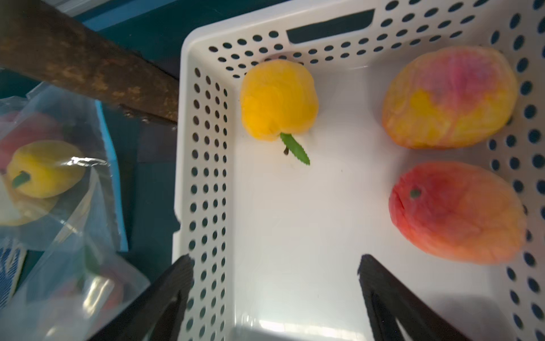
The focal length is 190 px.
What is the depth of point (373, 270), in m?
0.086
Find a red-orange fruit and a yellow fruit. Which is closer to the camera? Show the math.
Red-orange fruit: pixel (457, 212), depth ≈ 11.9 cm
Yellow fruit: pixel (279, 99), depth ≈ 16.6 cm
Compare the depths: 11.9 < 16.6
Closer to the camera: red-orange fruit
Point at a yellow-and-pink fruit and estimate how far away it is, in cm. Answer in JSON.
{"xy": [450, 97], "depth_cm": 12.7}
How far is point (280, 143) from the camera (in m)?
0.218
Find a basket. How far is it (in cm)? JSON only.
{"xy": [206, 177], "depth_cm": 19.1}
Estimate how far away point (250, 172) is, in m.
0.225
